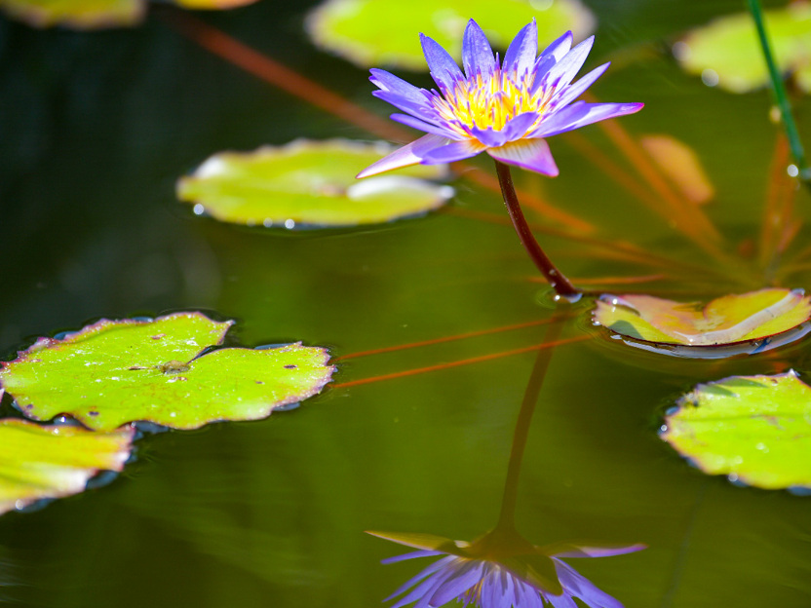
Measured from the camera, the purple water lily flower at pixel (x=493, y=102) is 0.53 metres away.
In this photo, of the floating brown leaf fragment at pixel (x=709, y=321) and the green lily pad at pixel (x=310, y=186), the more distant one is the green lily pad.
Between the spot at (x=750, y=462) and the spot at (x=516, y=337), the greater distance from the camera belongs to the spot at (x=516, y=337).
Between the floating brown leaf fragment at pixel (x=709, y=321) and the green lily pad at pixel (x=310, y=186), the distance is 0.24 metres.
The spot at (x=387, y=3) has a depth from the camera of 0.88 metres.
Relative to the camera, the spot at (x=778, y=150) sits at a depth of 0.70 metres.
